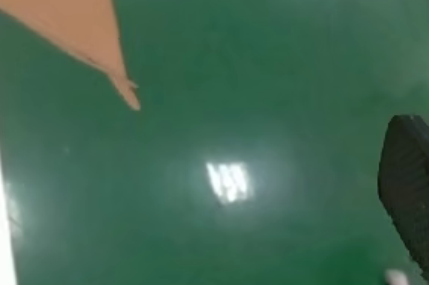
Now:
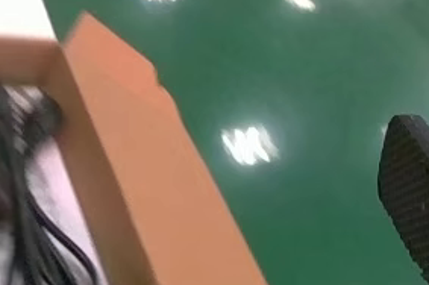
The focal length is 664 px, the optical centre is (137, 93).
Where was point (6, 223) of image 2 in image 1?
out of view
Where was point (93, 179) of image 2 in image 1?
out of view
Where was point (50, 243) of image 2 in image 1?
out of view
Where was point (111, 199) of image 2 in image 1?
out of view
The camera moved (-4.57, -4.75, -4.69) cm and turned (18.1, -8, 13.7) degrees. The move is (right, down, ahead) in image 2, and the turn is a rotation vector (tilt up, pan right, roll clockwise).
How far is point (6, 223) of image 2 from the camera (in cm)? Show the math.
Match in image 1: out of view, so can't triangulate
Depth by eye ≈ 44.8 cm
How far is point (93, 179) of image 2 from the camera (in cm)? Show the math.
Match in image 1: out of view, so can't triangulate
Depth by eye ≈ 48.5 cm
